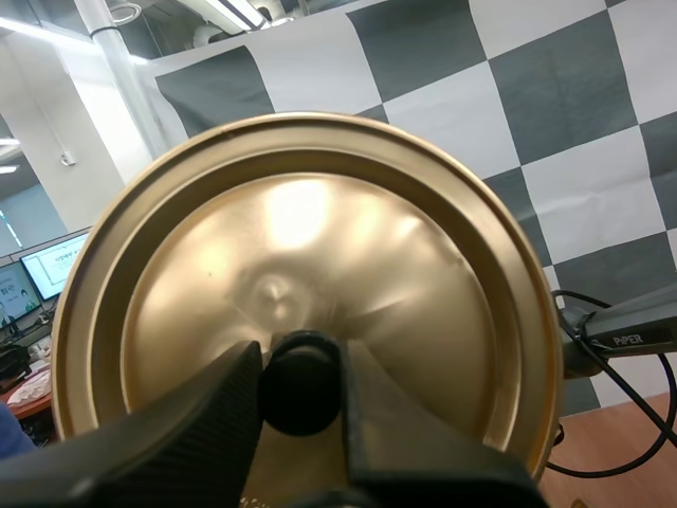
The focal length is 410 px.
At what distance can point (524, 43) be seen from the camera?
22.01 inches

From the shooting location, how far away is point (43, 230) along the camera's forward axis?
450.6 cm

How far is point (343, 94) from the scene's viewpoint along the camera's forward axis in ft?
2.014

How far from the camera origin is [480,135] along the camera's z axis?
595 millimetres

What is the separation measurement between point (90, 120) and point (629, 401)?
468.2 cm

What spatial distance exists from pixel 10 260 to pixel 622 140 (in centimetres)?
376.5

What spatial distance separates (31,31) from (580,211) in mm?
3778

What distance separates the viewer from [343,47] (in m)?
0.599

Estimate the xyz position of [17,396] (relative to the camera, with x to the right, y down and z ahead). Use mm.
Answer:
(-1595, 696, 1978)

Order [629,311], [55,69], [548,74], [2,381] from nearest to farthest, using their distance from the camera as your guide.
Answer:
1. [629,311]
2. [548,74]
3. [2,381]
4. [55,69]

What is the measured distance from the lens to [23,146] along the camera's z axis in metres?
4.128

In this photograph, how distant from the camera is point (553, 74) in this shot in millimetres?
559

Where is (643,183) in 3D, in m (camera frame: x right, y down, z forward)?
(0.416, -0.097, 0.569)

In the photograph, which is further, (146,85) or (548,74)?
(146,85)

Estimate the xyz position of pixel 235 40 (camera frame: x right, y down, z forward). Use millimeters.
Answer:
(-166, -318, 612)

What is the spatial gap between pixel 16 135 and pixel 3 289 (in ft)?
6.877

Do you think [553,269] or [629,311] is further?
[553,269]

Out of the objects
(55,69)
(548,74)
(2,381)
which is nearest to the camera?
(548,74)

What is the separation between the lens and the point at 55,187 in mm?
4212

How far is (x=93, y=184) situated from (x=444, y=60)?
176.94 inches

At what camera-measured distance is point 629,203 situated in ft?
1.902

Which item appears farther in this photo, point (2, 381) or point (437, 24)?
point (2, 381)

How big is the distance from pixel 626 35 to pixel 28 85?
5.014 metres
